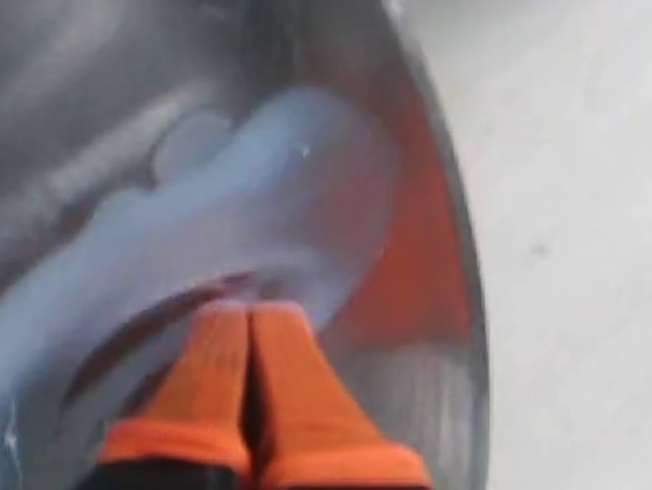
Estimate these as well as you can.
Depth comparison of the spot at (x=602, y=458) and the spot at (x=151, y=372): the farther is the spot at (x=602, y=458).
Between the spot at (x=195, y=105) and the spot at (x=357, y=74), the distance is 1.0 inches.
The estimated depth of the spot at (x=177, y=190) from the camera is 4.5 inches.
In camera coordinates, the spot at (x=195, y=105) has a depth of 4.4 inches.
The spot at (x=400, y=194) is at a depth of 5.1 inches.
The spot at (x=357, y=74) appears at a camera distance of 4.8 inches.
